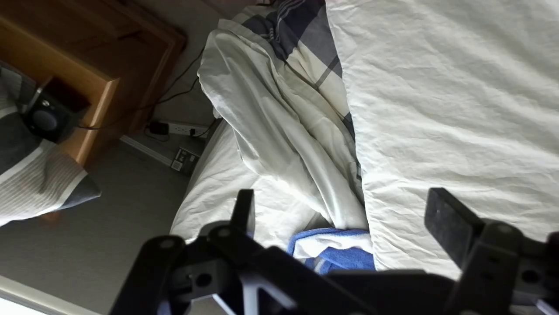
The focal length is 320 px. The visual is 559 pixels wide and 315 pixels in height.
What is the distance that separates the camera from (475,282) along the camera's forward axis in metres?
0.082

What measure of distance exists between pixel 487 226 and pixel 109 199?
1.085 metres

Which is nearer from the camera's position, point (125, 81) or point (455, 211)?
point (455, 211)

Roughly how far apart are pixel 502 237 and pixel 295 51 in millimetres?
507

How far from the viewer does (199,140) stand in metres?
1.255

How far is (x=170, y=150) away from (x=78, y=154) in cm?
58.5

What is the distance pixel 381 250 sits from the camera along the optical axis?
582 mm

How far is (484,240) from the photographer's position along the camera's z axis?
107 mm

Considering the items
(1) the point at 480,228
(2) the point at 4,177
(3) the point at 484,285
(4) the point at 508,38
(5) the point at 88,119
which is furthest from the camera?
(5) the point at 88,119

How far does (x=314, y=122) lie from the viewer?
0.577 metres

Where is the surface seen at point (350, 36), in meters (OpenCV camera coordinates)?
(0.101, -0.180, 0.468)

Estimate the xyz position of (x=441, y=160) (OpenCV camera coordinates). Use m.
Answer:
(0.238, 0.001, 0.477)

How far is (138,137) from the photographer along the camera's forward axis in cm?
124.3

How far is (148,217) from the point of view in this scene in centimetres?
103.3

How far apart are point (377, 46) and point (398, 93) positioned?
7.4cm

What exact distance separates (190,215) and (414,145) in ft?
1.767

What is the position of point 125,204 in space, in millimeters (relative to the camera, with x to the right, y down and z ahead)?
(-497, 142, 1023)

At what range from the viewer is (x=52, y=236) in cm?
84.6

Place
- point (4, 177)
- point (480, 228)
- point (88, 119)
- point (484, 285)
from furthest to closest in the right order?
point (88, 119)
point (4, 177)
point (480, 228)
point (484, 285)

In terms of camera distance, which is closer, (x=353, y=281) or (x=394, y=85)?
(x=353, y=281)

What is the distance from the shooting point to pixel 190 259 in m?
0.109

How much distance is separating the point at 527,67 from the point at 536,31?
4.2 cm

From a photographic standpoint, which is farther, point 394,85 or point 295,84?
point 295,84
